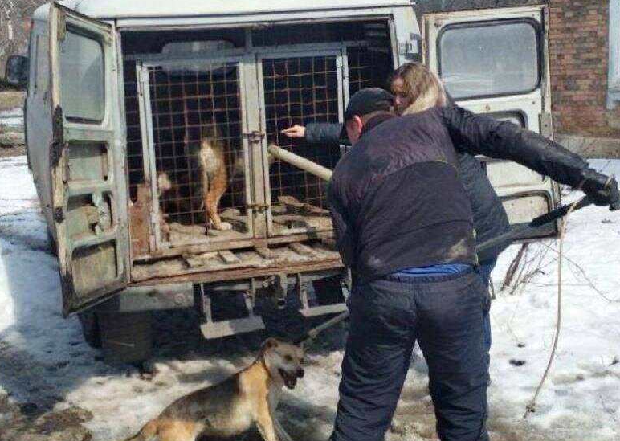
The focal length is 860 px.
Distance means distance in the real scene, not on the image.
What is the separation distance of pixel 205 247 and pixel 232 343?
0.80 meters

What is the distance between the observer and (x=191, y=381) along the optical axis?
5.39m

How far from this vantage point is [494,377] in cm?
525

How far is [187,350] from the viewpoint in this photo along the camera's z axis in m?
5.99

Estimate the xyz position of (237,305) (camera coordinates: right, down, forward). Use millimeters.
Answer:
(-574, 672, 6745)

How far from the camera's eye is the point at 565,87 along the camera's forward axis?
44.3ft

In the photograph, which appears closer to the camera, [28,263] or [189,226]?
[189,226]

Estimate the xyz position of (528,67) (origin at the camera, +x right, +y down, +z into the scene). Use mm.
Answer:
(1384, -973, 5557)

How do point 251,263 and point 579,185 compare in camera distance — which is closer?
point 579,185

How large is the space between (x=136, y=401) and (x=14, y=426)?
0.71 meters

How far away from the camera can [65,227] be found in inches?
165

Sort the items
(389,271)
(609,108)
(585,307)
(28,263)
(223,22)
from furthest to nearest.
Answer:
(609,108), (28,263), (585,307), (223,22), (389,271)

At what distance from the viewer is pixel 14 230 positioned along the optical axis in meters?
9.49

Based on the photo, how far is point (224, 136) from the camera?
22.0ft

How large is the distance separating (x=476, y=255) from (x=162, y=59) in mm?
3112

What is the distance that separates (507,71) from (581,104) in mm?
8410

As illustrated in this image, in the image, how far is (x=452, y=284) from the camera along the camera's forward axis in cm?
324

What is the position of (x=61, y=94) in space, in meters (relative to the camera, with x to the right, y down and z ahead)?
(-1.26, -0.64, 4.32)

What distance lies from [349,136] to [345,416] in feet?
4.13

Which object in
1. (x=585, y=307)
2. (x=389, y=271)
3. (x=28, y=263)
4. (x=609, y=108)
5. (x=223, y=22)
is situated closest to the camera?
(x=389, y=271)

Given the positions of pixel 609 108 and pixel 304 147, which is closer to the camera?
pixel 304 147

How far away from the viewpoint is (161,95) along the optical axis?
6481 mm

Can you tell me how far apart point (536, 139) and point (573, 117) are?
1075cm
